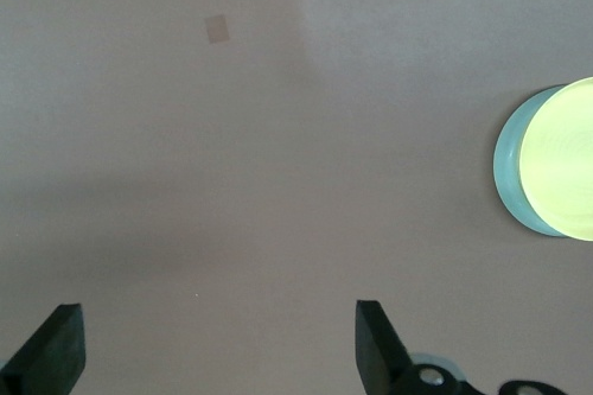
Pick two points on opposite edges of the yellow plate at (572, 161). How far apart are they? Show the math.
Real span ≈ 17.6 cm
Edge pixels: (572, 83), (572, 236)
Span in the image = 236 - 83 = 153 px
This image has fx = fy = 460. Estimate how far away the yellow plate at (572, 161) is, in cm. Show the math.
Distance from the camera = focal length * real span / span in the image = 460 * 17.6 / 153 = 52.9 cm
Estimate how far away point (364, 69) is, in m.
0.534
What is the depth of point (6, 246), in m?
0.557
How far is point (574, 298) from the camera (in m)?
0.560
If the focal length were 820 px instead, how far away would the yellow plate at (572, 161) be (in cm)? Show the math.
Distance from the camera = focal length * real span / span in the image = 820 * 17.6 / 153 = 94.3 cm
